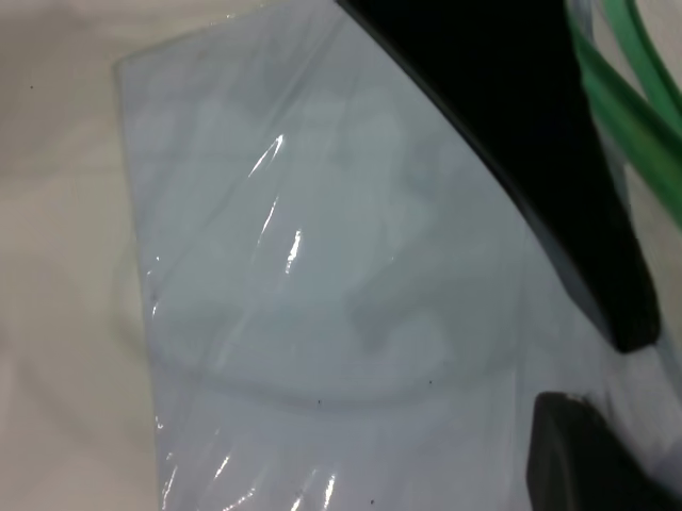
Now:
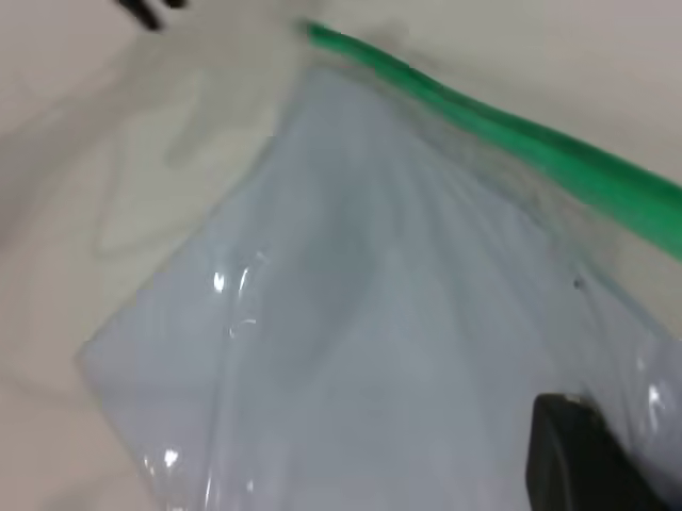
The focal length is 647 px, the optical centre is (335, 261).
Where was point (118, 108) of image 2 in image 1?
out of view
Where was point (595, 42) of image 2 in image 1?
out of view
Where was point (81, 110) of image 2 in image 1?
out of view
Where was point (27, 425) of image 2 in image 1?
[15, 298]
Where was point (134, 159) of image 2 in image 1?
[224, 15]
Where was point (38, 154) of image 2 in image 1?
out of view
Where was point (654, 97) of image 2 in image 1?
out of view
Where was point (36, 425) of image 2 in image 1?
[28, 302]
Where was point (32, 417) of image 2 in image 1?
[25, 291]
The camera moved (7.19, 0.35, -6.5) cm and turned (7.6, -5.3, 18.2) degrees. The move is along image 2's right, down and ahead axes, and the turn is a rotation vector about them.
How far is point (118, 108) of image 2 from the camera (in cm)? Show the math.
Same point in image 1: out of view, so can't triangulate
Estimated depth ≈ 43.9 cm
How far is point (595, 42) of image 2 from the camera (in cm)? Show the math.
Same point in image 1: out of view, so can't triangulate
Estimated depth ≈ 29.4 cm
